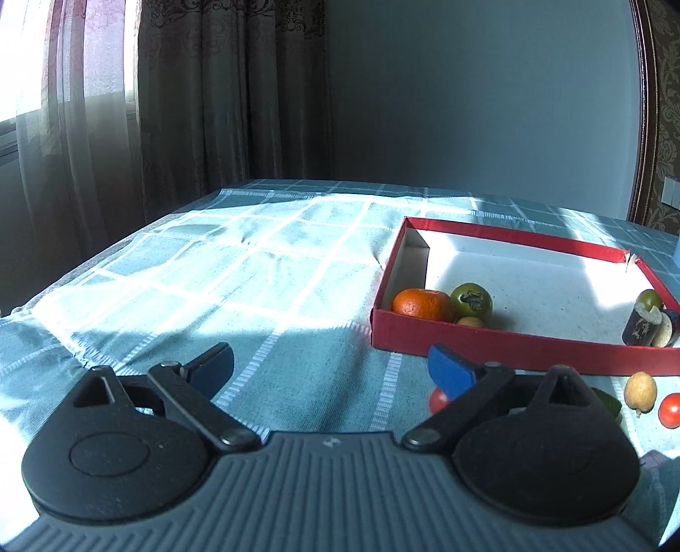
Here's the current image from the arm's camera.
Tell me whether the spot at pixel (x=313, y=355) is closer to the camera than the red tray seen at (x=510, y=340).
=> nope
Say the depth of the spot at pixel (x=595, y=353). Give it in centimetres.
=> 15.5 centimeters
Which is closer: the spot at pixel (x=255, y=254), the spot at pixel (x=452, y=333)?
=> the spot at pixel (x=452, y=333)
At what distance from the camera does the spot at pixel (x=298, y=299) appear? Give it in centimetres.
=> 27.0 centimeters
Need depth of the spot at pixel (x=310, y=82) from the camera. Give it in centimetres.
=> 113.1 centimeters
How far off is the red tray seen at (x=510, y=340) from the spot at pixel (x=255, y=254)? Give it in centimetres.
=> 27.1 centimeters
